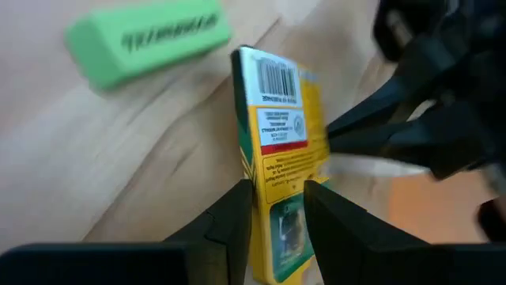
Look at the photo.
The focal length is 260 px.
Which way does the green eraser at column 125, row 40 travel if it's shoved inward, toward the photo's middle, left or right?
Right.
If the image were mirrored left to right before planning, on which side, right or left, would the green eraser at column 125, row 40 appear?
Right.
